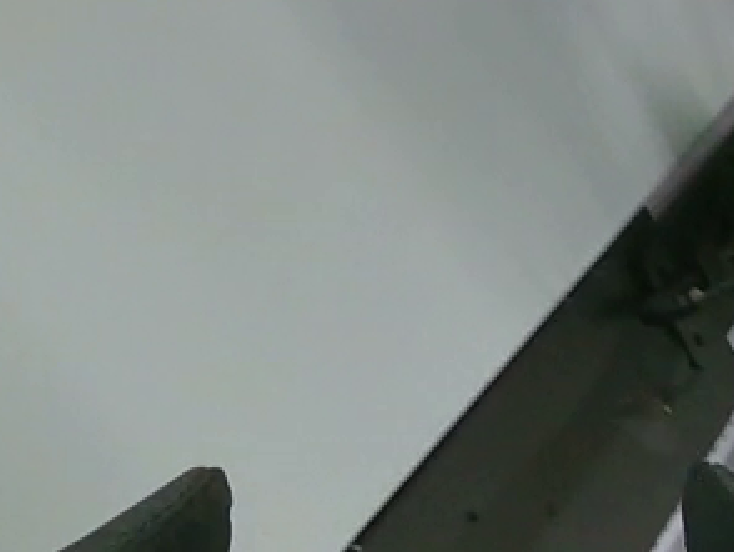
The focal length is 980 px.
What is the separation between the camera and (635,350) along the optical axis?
0.45m

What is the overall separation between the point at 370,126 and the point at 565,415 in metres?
0.15

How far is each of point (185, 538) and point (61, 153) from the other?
0.21 m

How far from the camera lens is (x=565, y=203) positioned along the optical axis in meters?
0.44

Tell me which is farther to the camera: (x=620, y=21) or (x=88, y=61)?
(x=620, y=21)

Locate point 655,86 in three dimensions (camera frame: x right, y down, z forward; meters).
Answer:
(0.149, -0.097, 0.500)

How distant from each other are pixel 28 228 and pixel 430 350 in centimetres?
15.5

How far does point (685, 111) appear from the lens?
51.2 centimetres

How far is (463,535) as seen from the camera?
373mm

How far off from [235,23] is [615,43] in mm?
214

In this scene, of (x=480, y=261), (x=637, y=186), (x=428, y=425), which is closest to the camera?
(x=428, y=425)

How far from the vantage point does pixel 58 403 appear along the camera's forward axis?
29.5 cm

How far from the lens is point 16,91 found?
12.01 inches

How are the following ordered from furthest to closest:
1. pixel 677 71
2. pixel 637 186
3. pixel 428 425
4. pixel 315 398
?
pixel 677 71
pixel 637 186
pixel 428 425
pixel 315 398

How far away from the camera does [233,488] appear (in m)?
0.32

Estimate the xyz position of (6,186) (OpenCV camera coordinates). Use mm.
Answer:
(-104, -25, 298)

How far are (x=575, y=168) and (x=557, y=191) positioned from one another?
0.02 metres

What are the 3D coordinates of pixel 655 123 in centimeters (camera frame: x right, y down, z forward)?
(14.8, -7.7, 49.5)

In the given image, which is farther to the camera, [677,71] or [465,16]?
[677,71]

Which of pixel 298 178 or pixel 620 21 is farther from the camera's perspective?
pixel 620 21

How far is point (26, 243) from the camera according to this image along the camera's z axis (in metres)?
0.30

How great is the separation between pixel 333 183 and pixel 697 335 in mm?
221

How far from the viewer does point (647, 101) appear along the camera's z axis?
493 mm
